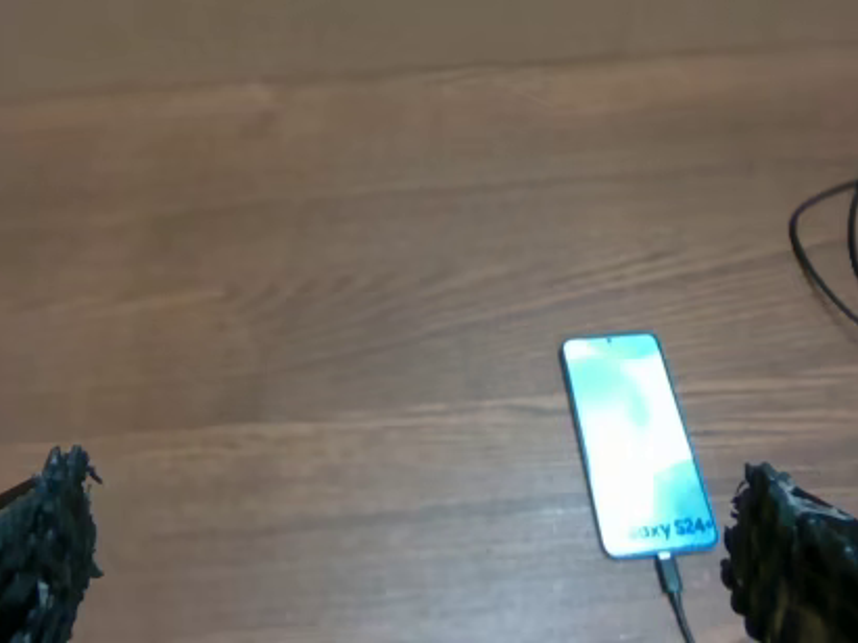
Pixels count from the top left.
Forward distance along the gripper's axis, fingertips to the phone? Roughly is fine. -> Approximately 28 cm
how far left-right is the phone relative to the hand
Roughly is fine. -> Right by 15 cm
